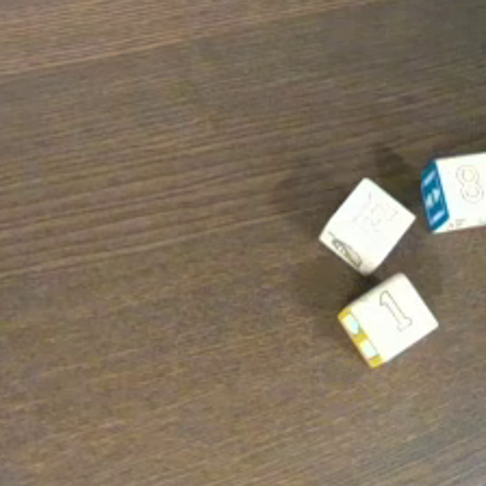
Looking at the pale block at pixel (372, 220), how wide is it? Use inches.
1.2 in
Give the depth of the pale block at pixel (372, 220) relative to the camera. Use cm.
32.6 cm
